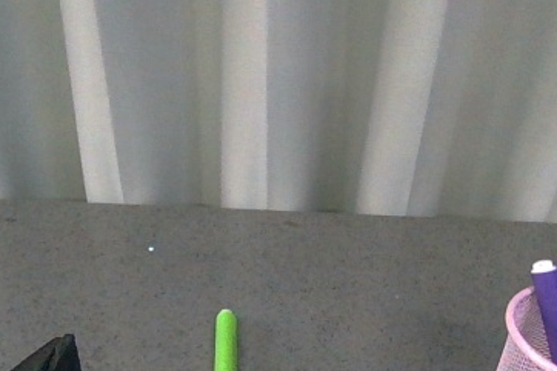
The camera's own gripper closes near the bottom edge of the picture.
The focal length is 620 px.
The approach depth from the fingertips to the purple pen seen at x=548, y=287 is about 22.8 centimetres.
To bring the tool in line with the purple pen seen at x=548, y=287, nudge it right.
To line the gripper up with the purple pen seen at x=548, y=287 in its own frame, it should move 16.3 centimetres right and 14.5 centimetres down.
